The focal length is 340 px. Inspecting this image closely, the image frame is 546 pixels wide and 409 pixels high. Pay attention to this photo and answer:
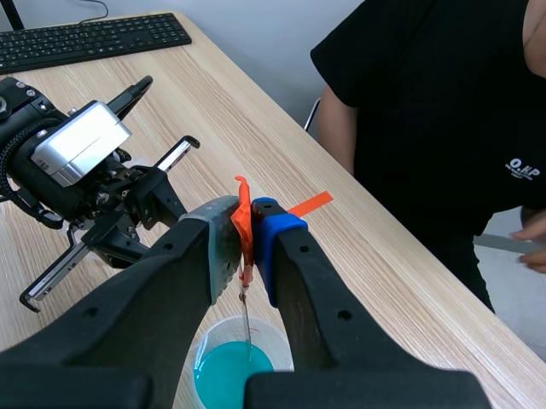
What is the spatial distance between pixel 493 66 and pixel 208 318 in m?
0.500

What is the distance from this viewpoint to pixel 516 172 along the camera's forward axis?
0.529 meters

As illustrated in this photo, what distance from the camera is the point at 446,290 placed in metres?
0.466

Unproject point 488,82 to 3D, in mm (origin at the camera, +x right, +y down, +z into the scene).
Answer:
(297, -170, 465)

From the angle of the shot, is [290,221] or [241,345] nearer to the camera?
[290,221]

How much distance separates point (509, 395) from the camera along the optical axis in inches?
15.47

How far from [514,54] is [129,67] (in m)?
0.657

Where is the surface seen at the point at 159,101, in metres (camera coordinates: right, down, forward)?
(-0.220, -0.187, 0.616)

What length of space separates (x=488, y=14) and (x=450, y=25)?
0.045 metres

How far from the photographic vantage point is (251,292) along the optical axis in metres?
0.422

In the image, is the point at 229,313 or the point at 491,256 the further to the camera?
the point at 491,256

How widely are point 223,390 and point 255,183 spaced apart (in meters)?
0.298

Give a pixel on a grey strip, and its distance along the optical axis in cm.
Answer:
(505, 244), 135.7 cm

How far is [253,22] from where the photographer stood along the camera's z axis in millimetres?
834

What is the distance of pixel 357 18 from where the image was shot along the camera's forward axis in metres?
0.545

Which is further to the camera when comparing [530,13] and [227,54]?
[227,54]

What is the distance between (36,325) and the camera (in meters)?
0.361

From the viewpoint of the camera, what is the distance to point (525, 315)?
124.3cm
